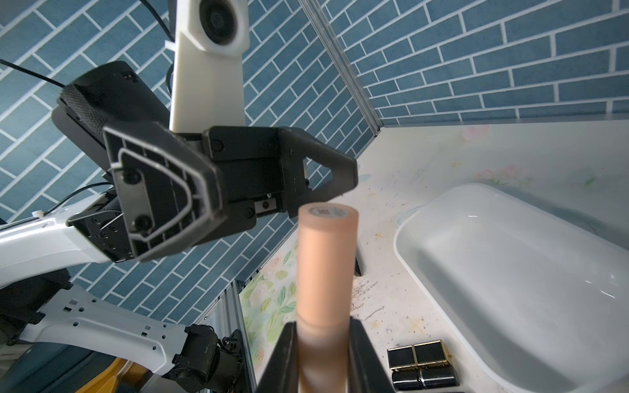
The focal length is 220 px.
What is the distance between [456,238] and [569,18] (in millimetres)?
353

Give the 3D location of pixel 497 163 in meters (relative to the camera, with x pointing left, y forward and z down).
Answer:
(-0.343, 0.421, -0.071)

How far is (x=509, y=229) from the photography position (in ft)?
1.10

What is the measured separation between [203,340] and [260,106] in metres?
0.57

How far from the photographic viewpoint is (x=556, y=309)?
0.25 m

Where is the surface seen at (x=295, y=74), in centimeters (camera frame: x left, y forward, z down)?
(6.6, 67.7, -36.8)

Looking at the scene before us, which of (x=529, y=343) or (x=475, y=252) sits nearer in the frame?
(x=529, y=343)

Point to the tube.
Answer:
[325,266]

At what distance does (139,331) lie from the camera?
1.172ft

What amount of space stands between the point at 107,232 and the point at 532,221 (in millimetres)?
533

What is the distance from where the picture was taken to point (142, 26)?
19.57 inches

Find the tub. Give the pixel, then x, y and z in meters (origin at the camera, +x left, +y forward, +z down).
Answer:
(510, 272), at (-0.262, 0.300, 0.087)

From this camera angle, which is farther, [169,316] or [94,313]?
[169,316]

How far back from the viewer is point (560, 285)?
26.3 cm

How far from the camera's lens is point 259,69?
0.63 metres

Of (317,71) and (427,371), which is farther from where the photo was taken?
(317,71)

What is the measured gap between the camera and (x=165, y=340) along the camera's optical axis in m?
0.38

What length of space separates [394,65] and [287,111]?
1.074ft

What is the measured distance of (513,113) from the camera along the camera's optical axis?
48.0cm
